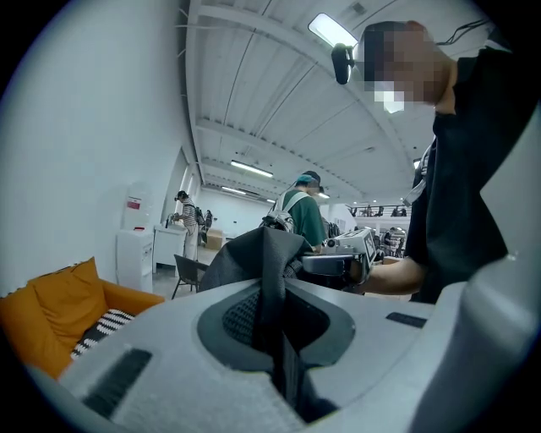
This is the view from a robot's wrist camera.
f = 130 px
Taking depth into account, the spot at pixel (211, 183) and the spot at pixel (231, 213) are 1.3 metres apart.
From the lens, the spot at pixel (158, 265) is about 1.9 metres away.
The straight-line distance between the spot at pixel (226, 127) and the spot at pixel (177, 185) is 2.1 metres.
